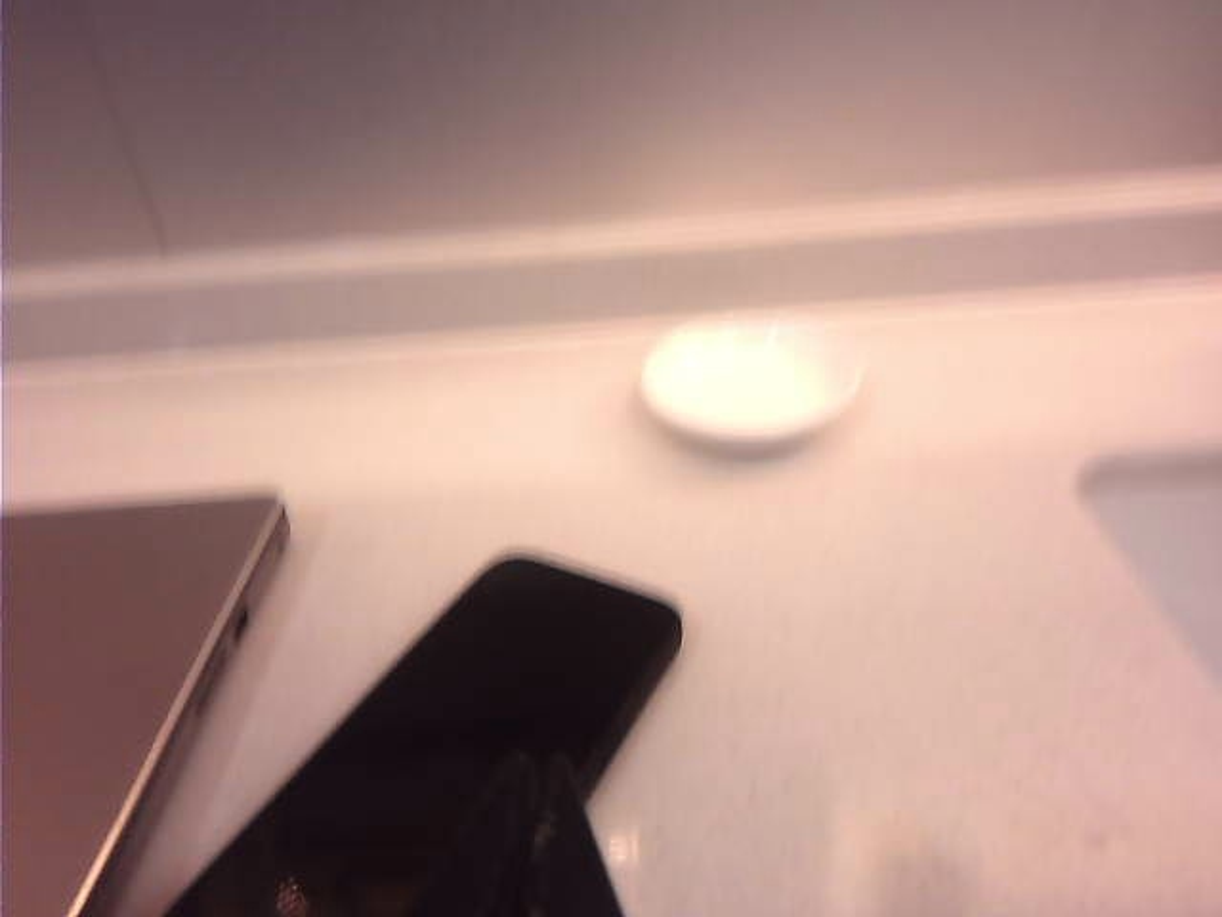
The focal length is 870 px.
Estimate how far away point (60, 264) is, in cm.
49.2
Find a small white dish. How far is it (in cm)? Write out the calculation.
Pixel: (747, 379)
Edges: (638, 386), (858, 386)
Size in pixels = 858 - 638 = 220 px
Real size: about 10.4 cm
Distance from the camera = focal length * real size / size in pixels = 870 * 10.4 / 220 = 41.1 cm
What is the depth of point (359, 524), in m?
0.374
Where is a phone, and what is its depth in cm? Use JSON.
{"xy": [497, 688], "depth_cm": 27.9}
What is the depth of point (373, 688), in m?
0.284
